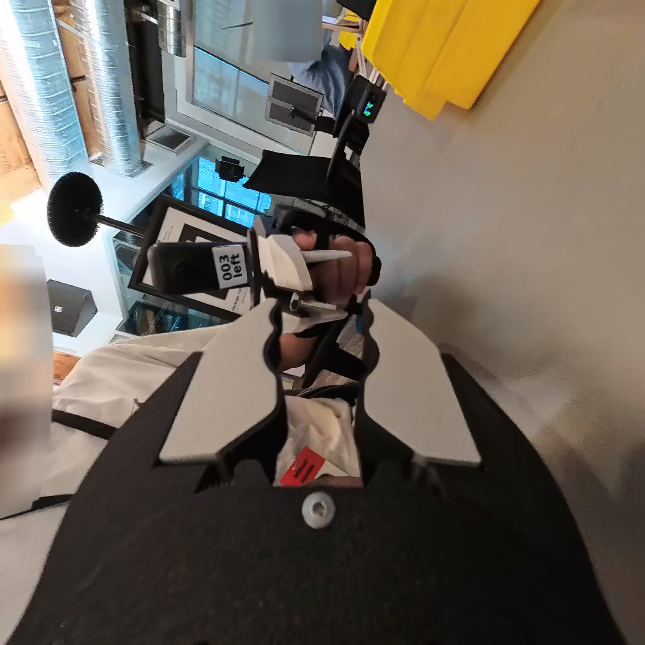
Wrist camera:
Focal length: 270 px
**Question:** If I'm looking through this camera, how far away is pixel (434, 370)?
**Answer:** About 8.5 centimetres from the camera.

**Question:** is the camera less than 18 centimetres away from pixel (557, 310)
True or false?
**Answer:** true

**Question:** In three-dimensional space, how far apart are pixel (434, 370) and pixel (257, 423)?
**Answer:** It's about 5.5 centimetres.

